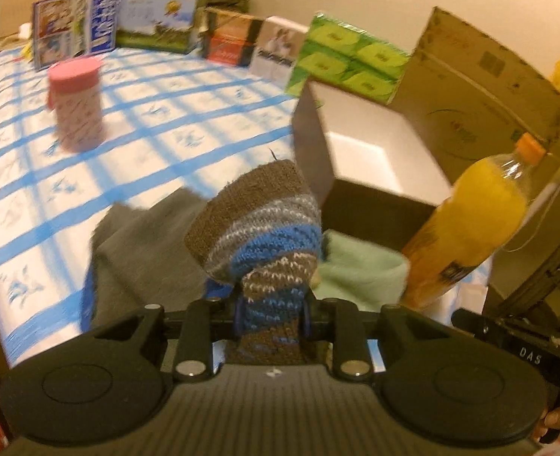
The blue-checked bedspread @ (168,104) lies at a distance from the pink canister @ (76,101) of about 233 millimetres.
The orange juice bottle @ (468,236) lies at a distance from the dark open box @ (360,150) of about 412 millimetres.
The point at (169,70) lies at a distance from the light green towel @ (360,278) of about 695 millimetres.
